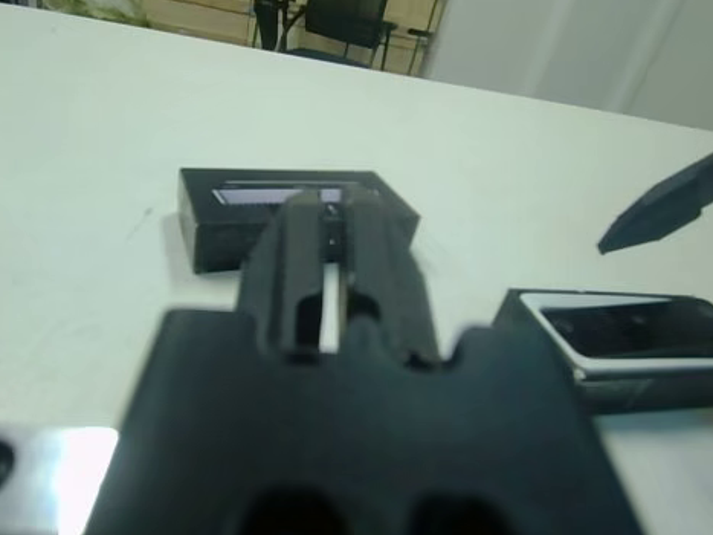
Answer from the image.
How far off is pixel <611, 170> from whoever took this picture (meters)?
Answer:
The depth is 0.467 meters.
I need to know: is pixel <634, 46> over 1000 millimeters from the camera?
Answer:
Yes.
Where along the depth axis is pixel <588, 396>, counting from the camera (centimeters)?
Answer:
That's 16.4 centimeters.
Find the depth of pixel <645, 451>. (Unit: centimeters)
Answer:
16.9 centimeters, roughly.
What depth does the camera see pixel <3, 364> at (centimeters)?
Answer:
13.4 centimeters from the camera.
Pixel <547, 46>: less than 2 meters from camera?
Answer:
No.
